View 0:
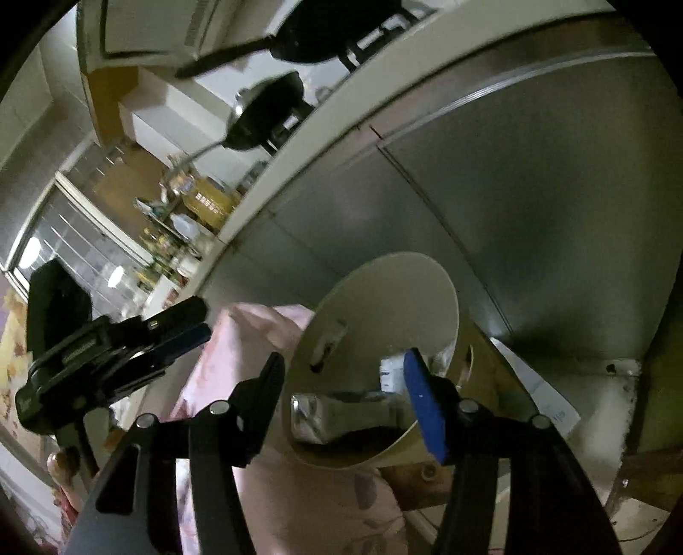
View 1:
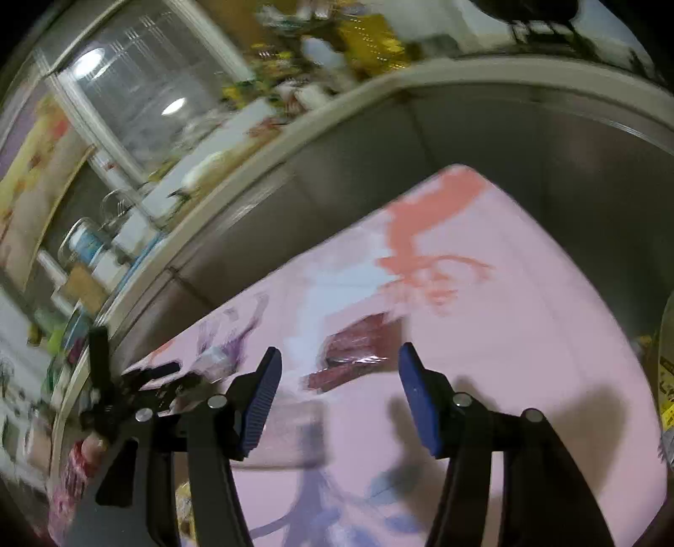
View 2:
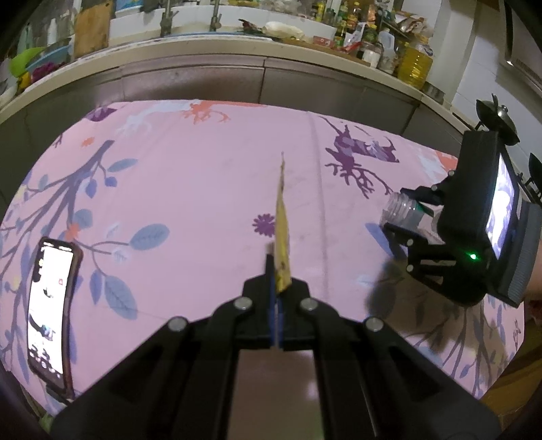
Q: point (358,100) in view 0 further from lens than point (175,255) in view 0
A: no
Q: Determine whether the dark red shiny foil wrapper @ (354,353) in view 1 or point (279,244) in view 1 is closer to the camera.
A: the dark red shiny foil wrapper @ (354,353) in view 1
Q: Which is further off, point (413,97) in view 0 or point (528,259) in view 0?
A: point (528,259) in view 0
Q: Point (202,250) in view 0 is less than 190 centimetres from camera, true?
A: yes
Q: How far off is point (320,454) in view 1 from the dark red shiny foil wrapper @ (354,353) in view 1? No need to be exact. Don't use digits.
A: nine centimetres
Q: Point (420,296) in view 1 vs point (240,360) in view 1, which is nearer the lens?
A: point (420,296) in view 1
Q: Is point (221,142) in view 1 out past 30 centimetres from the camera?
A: yes
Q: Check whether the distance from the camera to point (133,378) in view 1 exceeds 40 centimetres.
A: no
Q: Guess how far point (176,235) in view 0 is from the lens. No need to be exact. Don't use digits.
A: one hundred five centimetres
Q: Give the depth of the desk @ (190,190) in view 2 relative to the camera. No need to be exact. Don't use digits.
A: twenty-one centimetres
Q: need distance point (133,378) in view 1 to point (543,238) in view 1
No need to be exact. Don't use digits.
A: forty-two centimetres
